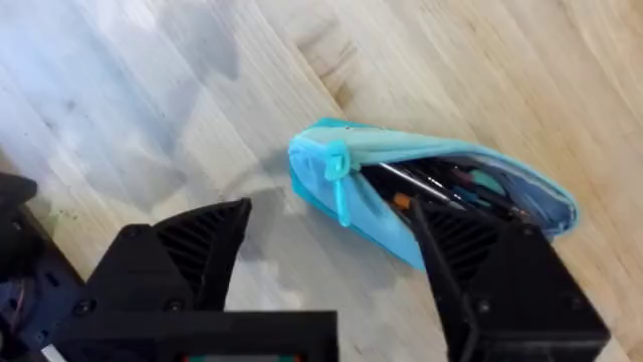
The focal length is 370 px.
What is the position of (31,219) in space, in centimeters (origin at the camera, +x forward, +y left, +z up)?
(33.4, 26.8, -4.0)

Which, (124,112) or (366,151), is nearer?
(366,151)

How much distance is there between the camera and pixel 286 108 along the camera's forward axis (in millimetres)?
345

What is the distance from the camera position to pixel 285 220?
1.141 ft

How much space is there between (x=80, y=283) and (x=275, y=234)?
0.184 m

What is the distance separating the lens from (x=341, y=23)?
0.344 metres

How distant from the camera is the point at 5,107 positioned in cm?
33.5

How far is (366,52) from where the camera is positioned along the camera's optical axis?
346 millimetres

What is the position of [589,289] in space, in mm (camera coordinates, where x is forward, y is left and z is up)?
(360, -258, -112)

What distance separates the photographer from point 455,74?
1.146ft

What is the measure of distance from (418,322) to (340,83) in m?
0.241

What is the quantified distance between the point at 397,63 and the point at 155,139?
23.7 cm

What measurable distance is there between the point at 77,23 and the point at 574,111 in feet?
1.550

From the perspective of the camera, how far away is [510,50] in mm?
350

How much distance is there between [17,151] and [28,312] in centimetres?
14.6

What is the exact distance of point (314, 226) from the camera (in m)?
0.349

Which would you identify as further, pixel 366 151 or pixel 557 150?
pixel 557 150

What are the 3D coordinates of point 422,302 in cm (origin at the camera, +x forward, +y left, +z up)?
(35.5, -9.3, -12.2)

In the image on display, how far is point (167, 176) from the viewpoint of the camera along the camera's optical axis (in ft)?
1.125

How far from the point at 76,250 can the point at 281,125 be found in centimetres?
22.4
